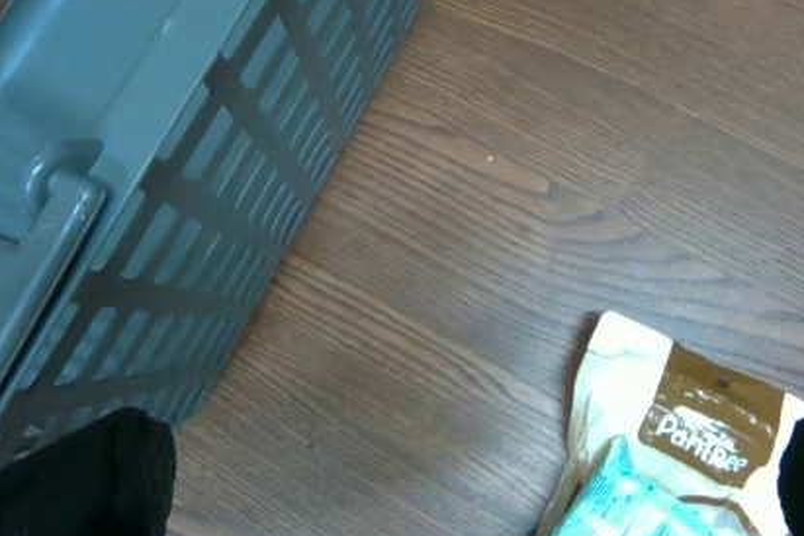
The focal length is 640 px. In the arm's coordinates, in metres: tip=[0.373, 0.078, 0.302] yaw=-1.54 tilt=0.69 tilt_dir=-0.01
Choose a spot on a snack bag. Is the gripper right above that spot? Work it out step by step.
Snack bag: pixel (683, 425)
Going straight down, the gripper lands at: (449, 389)
Gap right in the picture ≈ 0.130 m
Gap up in the picture ≈ -0.018 m
Picture right, in the arm's axes = (cos(yaw), sin(yaw)) = (cos(-1.54), sin(-1.54)) = (0.031, -1.000)
Picture up, in the arm's axes = (-sin(yaw), cos(yaw)) = (1.000, 0.031)
Move = gap right · picture right + gap up · picture up = 0.130 · (0.031, -1.000) + (-0.018) · (1.000, 0.031) = (-0.014, -0.131) m
Goal = tip + move = (0.373, 0.078) + (-0.014, -0.131) = (0.359, -0.053) m
Length of the move = √((-0.014)² + (-0.131)²) = 0.132 m
Lined up (within 0.02 m)? 0.132 ≥ 0.02, so no
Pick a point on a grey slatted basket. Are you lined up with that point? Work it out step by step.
Grey slatted basket: pixel (126, 26)
Going straight down, the gripper lands at: (449, 389)
Gap right in the picture ≈ -0.219 m
Gap up in the picture ≈ 0.232 m
Picture right, in the arm's axes = (cos(yaw), sin(yaw)) = (cos(-1.54), sin(-1.54)) = (0.031, -1.000)
Picture up, in the arm's axes = (-sin(yaw), cos(yaw)) = (1.000, 0.031)
Move = gap right · picture right + gap up · picture up = -0.219 · (0.031, -1.000) + 0.232 · (1.000, 0.031) = (0.225, 0.226) m
Goal = tip + move = (0.373, 0.078) + (0.225, 0.226) = (0.598, 0.304) m
Length of the move = √(0.225² + 0.226²) = 0.319 m
Lined up (within 0.02 m)? 0.319 ≥ 0.02, so no
